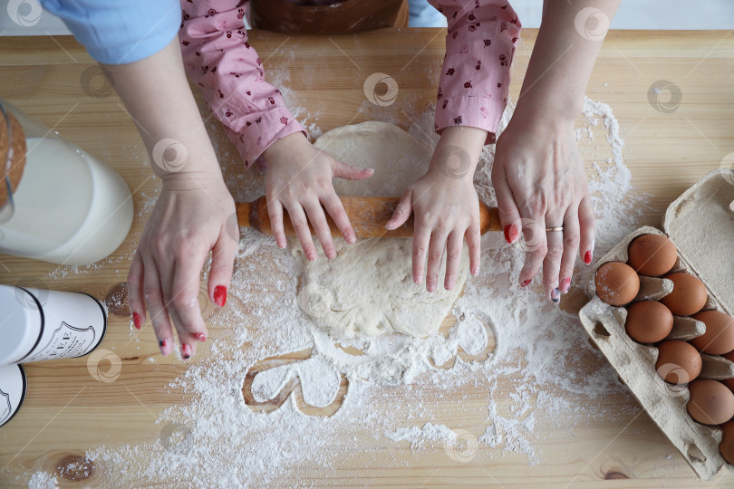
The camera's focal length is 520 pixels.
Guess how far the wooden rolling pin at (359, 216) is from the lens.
Approx. 507 millimeters

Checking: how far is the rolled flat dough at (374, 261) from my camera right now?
Approx. 547 millimeters

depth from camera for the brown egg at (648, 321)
Approx. 503 millimeters

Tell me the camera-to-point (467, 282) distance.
Approx. 561 millimeters

